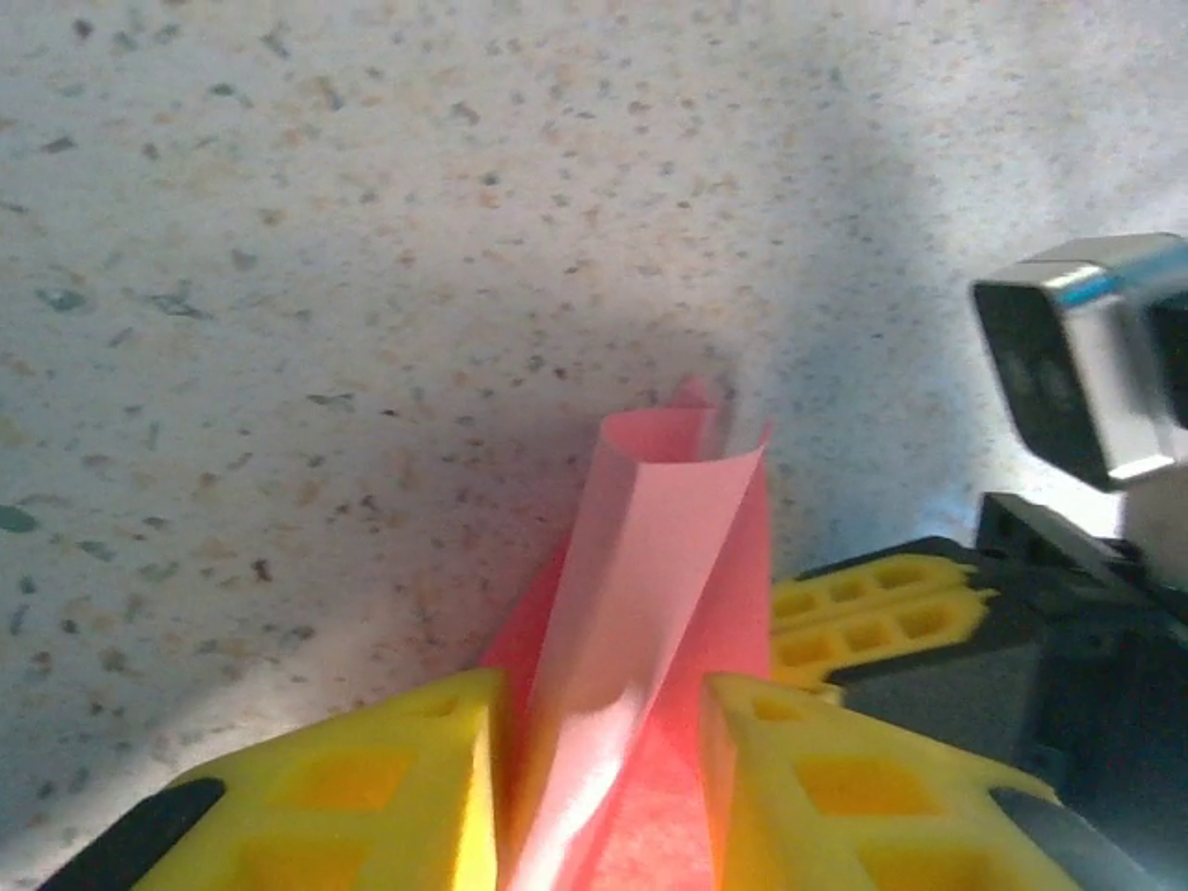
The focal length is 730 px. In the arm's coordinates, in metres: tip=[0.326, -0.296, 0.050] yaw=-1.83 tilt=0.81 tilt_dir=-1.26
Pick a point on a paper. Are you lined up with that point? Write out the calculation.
Paper: pixel (654, 598)
Where the gripper would land if it went straight down: (576, 696)
Error right in the picture ≈ 0.011 m
Error up in the picture ≈ 0.012 m
Picture right, in the arm's axes = (cos(yaw), sin(yaw)) = (cos(-1.83), sin(-1.83)) = (-0.256, -0.967)
Picture up, in the arm's axes = (-sin(yaw), cos(yaw)) = (0.967, -0.256)
Move = error right × picture right + error up × picture up = 0.011 × (-0.256, -0.967) + 0.012 × (0.967, -0.256) = (0.009, -0.014) m
Target = tip + move = (0.326, -0.296) + (0.009, -0.014) = (0.335, -0.310) m
Distance to move = √(0.009² + (-0.014)²) = 0.017 m
Lined up (within 0.02 m)? 0.017 < 0.02, so yes
